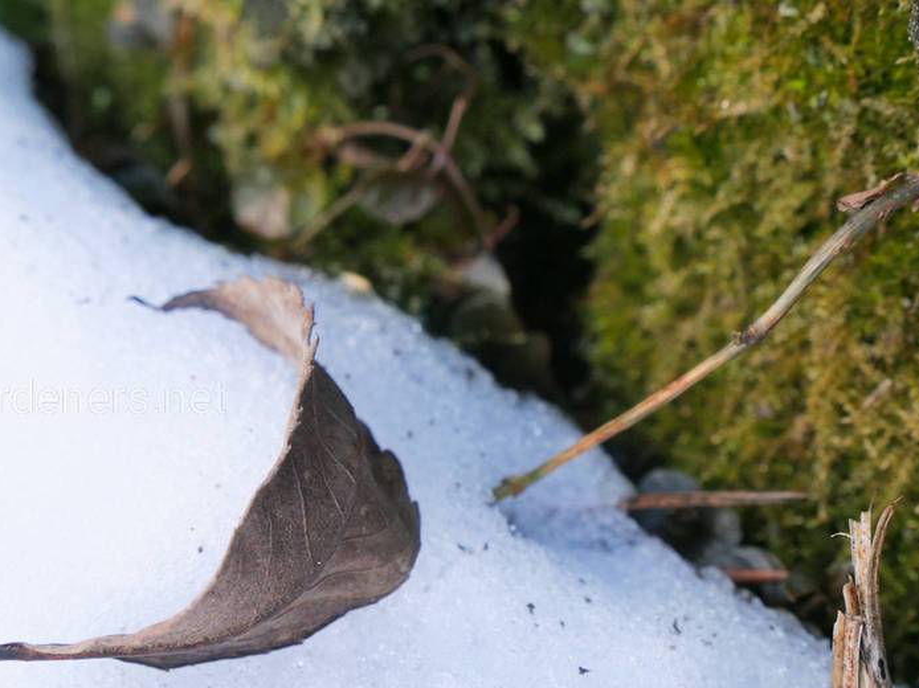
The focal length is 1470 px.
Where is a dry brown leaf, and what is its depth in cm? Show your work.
Location: (289, 520)
Edges: (213, 659), (340, 393)
Size in the image = √((340 - 213)² + (659 - 393)²) = 295 px
Physical size ≈ 3.1 cm
Depth = focal length · physical size / size in the image = 1470 · 3.1 / 295 = 15.4 cm
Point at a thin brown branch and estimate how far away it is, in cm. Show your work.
Location: (707, 499)
Edges: (619, 503), (808, 495)
Size in the image = √((808 - 619)² + (503 - 495)²) = 189 px
Physical size ≈ 2.4 cm
Depth = focal length · physical size / size in the image = 1470 · 2.4 / 189 = 18.7 cm
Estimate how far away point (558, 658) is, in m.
0.163
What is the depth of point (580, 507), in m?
0.184
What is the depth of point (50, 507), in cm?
16.4
